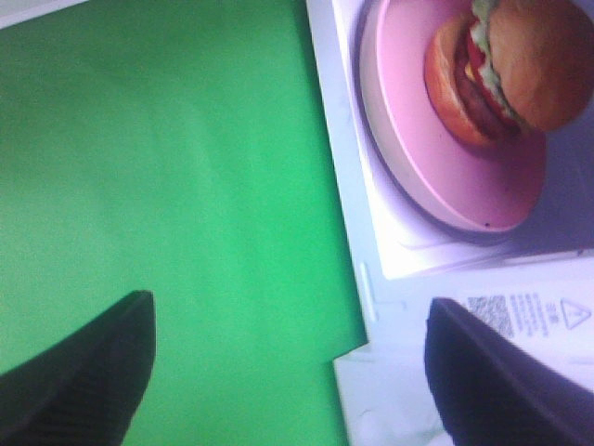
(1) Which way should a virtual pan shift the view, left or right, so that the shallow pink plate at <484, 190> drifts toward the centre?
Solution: right
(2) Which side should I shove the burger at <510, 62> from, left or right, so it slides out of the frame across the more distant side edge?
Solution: right
